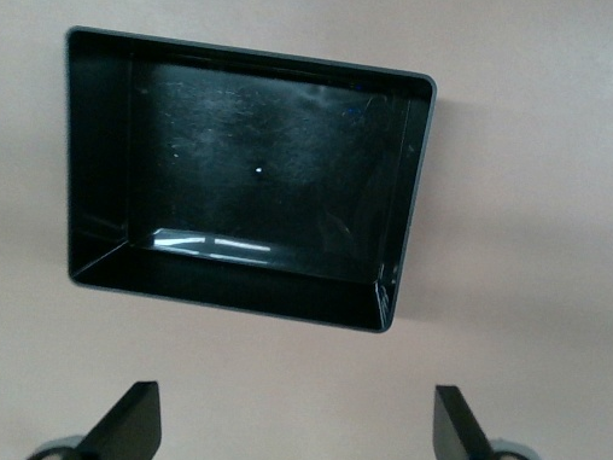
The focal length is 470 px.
box position in the image	(252, 182)
